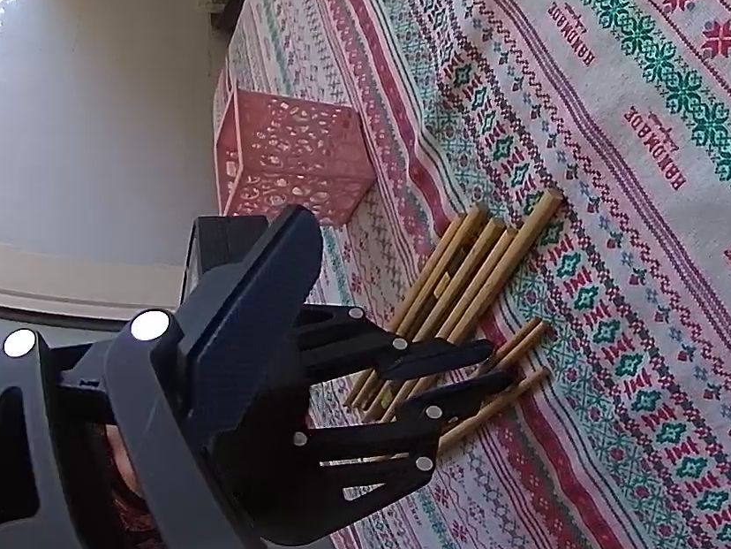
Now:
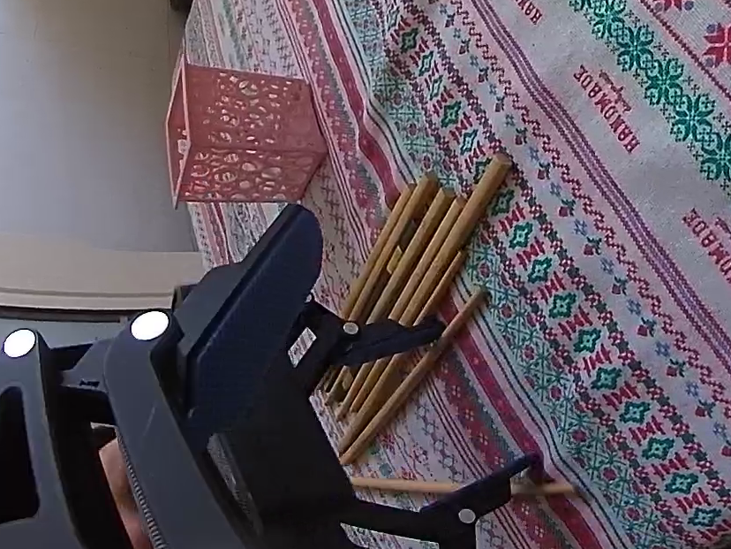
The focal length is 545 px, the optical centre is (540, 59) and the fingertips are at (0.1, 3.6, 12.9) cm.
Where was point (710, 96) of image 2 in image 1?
out of view
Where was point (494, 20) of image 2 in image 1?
[548, 60]
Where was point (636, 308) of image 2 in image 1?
[677, 335]
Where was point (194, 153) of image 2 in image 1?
[245, 176]
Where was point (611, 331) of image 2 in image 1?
[652, 356]
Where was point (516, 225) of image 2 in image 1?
[565, 255]
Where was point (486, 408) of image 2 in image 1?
[522, 428]
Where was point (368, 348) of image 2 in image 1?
[412, 365]
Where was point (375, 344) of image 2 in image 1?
[420, 361]
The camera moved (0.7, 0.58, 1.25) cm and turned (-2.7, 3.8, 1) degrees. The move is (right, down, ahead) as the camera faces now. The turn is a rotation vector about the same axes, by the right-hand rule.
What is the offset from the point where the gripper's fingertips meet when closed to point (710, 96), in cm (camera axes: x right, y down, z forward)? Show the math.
Same point in image 1: out of view, so can't triangulate
Depth by eye ≈ 17.2 cm
Right of the camera ≈ 5.6 cm
Down from the camera ≈ 1.2 cm
Offset = (right, down, depth) − fingertips = (5.6, 1.2, 17.2) − (0.1, 3.6, 12.9) = (5.5, -2.4, 4.3) cm
Between the fingers? no
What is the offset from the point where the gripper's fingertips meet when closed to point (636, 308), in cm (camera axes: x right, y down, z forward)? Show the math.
Same point in image 1: (677, 335)
Lens distortion: too large to triangulate
Depth by eye ≈ 18.2 cm
Right of the camera ≈ 3.5 cm
Down from the camera ≈ 9.1 cm
Offset = (right, down, depth) − fingertips = (3.5, 9.1, 18.2) − (0.1, 3.6, 12.9) = (3.4, 5.5, 5.3) cm
Between the fingers? no
